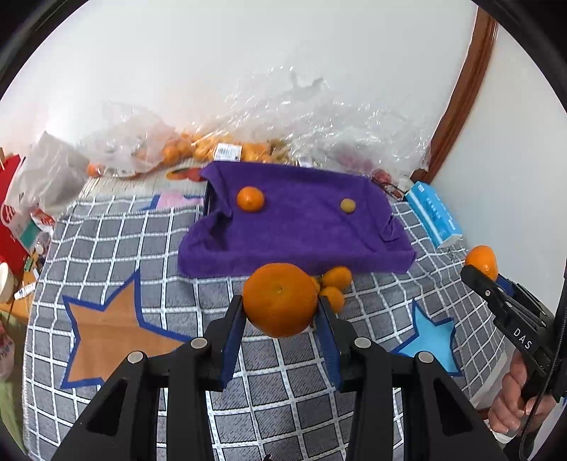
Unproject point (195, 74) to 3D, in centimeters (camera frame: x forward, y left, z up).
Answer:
(32.5, 17.5, 35.8)

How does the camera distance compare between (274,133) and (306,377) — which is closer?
(306,377)

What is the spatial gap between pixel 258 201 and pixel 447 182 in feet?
2.130

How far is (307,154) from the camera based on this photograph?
40.9 centimetres

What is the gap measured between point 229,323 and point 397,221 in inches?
14.57

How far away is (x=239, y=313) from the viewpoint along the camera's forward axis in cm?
10.0

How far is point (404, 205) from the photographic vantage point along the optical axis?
445mm

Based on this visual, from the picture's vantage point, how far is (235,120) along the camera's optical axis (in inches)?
14.55

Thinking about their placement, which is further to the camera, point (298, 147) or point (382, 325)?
point (298, 147)

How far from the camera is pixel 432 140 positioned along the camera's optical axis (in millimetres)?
538

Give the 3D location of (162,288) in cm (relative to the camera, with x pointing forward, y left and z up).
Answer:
(22.7, 13.7, -5.0)

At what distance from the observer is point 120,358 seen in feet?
0.538

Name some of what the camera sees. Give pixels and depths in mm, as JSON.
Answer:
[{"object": "purple towel-lined tray", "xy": [293, 241], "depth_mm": 318}, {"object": "small yellowish fruit", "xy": [347, 206], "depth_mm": 374}]

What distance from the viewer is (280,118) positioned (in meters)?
0.395

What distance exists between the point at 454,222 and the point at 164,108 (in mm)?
703

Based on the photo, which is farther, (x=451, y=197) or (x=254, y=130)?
(x=451, y=197)

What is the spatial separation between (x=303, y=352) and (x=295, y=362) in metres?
0.015

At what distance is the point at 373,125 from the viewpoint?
360 mm
